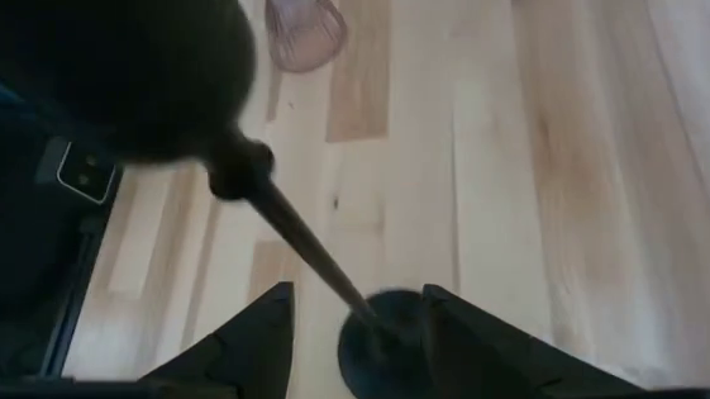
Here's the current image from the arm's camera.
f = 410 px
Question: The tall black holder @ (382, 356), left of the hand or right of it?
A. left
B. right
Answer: B

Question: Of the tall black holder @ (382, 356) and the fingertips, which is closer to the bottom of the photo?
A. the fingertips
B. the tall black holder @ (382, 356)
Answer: B

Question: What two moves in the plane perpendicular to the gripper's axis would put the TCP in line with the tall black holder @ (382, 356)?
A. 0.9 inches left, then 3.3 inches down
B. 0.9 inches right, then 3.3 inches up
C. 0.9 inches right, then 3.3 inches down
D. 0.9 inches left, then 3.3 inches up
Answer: C

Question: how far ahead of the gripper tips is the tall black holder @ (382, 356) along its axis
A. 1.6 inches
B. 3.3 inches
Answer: B

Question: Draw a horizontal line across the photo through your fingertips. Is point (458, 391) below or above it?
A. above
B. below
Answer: B

